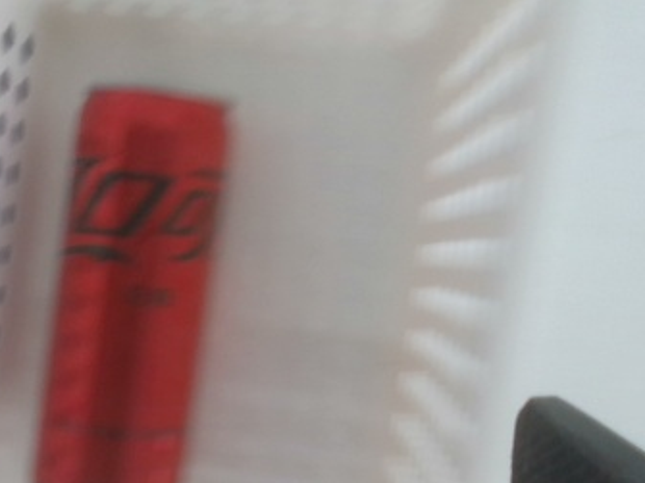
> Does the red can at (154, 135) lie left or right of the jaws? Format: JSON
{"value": "left"}
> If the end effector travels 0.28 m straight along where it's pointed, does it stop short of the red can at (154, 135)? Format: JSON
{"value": false}
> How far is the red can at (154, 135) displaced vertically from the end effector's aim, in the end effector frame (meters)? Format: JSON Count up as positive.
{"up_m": 0.009}
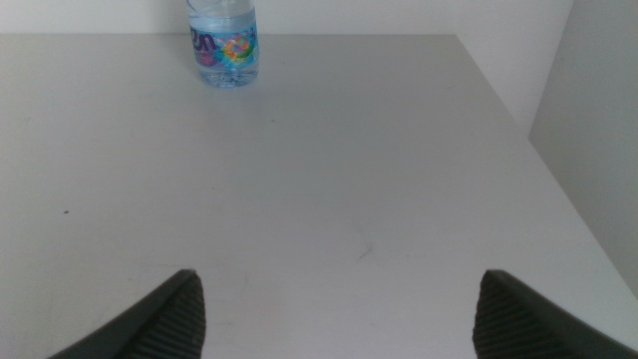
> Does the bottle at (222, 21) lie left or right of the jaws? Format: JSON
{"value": "left"}
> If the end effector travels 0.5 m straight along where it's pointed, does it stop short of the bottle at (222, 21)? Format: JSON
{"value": false}
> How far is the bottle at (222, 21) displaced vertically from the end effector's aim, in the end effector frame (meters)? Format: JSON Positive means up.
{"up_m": 0.067}
